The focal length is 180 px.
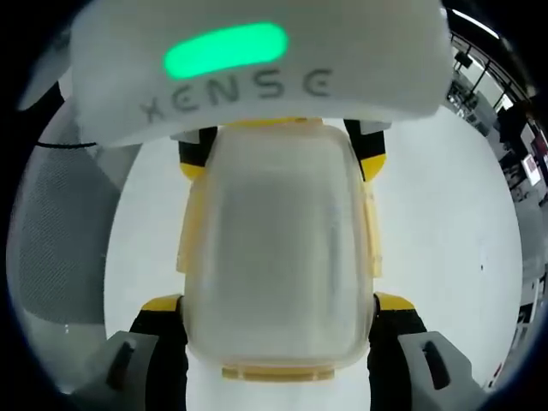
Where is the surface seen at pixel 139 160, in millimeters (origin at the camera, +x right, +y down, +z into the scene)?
(-205, -76, 207)

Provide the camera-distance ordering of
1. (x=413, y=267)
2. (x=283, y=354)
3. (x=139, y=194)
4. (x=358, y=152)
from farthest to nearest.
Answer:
1. (x=139, y=194)
2. (x=413, y=267)
3. (x=358, y=152)
4. (x=283, y=354)

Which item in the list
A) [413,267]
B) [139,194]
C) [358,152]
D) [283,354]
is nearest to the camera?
[283,354]

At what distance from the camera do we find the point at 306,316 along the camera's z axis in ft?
0.272

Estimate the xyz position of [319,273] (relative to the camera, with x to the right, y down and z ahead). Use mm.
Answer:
(23, 34, 92)

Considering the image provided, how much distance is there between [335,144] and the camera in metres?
0.116

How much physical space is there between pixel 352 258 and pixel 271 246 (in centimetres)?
4.6

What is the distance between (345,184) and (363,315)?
3.16 inches

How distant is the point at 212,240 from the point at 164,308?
0.159ft

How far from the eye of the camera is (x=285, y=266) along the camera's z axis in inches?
3.70

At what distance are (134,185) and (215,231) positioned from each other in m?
0.193

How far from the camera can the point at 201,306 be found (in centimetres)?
8.1

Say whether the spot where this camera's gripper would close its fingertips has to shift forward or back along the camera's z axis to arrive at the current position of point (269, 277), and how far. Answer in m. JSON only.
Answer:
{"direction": "back", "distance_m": 0.036}

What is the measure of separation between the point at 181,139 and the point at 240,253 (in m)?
0.081

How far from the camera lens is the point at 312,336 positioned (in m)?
0.078

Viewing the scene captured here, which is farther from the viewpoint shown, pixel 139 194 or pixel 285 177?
pixel 139 194

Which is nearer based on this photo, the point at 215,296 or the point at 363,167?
the point at 215,296

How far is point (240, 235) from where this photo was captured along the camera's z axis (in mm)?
99

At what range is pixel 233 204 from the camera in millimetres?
104

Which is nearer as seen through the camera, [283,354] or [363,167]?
[283,354]

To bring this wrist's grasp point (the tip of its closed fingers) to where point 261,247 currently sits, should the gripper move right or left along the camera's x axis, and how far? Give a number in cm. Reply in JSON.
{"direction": "left", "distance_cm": 2.0}

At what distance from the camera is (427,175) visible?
0.212m

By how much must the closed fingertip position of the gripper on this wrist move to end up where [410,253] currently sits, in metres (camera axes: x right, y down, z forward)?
(0.146, -0.005, 0.041)

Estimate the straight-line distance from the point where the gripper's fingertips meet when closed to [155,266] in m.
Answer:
0.146

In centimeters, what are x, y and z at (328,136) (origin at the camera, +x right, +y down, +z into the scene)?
(3.6, -5.3, 11.8)

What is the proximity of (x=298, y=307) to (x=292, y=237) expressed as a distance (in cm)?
3.9

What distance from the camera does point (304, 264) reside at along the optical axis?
0.309ft
